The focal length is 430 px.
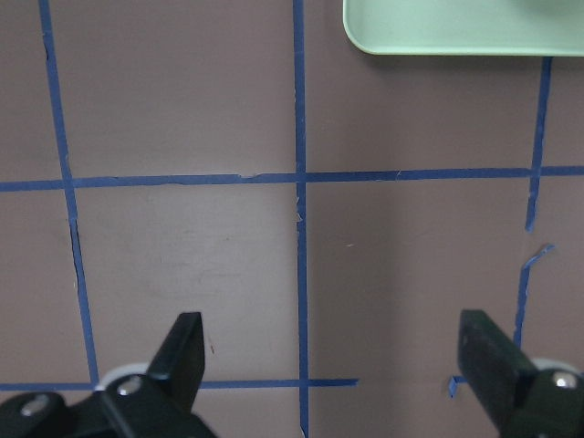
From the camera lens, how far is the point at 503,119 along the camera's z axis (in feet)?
1.374

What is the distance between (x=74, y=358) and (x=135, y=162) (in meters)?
0.235

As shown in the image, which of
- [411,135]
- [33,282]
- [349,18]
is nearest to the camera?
[349,18]

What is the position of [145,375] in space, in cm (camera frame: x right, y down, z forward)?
(-3.8, 3.9, 10.6)

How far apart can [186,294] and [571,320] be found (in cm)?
42.2

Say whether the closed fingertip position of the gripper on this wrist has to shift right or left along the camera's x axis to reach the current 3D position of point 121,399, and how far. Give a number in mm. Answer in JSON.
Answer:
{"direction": "left", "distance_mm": 51}

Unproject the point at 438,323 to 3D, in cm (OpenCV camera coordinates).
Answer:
(15.2, 11.6, 46.8)

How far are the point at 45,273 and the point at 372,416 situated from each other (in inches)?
15.61

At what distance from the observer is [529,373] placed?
106 millimetres

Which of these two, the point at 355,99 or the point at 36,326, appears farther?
the point at 36,326

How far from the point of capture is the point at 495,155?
0.427 metres

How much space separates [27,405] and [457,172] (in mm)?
412

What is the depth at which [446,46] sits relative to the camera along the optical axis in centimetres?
40.1

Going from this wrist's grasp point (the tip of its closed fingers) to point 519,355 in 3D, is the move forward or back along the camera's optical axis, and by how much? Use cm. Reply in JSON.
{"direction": "back", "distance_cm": 4.7}

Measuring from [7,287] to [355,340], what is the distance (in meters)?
0.381

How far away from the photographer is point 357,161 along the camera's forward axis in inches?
16.85

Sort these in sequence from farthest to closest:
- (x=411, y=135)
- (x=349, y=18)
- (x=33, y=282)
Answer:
(x=33, y=282) → (x=411, y=135) → (x=349, y=18)

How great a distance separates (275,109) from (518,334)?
14.14 inches

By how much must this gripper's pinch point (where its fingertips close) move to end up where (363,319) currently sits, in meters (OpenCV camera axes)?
(0.059, 0.073, 0.307)

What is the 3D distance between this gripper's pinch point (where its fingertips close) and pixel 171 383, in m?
0.066

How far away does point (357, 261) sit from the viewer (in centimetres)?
45.1

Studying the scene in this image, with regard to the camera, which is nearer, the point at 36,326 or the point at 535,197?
the point at 535,197

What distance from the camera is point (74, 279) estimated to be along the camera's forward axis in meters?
0.455

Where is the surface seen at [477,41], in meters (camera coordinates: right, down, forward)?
(0.168, -0.166, 0.401)

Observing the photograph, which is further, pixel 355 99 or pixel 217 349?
pixel 217 349

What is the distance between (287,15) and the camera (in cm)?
39.7

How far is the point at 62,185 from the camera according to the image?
1.420 ft
